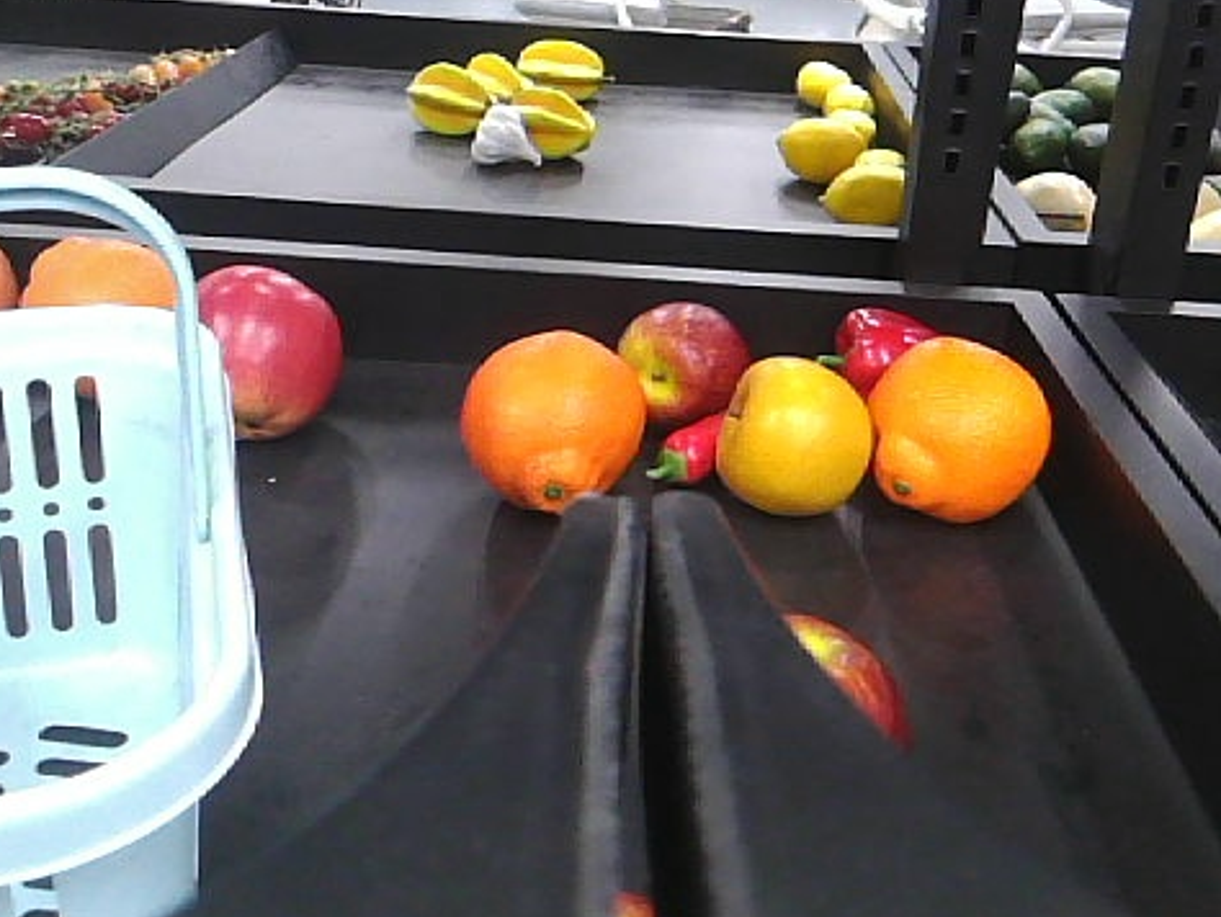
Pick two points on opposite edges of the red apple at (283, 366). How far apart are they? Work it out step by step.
Real span ≈ 9.3 cm
Opposite edges: (254, 266), (302, 427)
Span in the image = sqrt((302 - 254)^2 + (427 - 266)^2) = 168 px
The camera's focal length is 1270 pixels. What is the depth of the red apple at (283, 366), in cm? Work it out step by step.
Depth = focal length * real span / span in the image = 1270 * 9.3 / 168 = 70.3 cm
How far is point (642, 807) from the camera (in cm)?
11.1
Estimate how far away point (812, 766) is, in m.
0.074
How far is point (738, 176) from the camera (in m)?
1.255
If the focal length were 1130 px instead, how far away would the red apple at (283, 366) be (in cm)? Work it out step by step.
Depth = focal length * real span / span in the image = 1130 * 9.3 / 168 = 62.6 cm
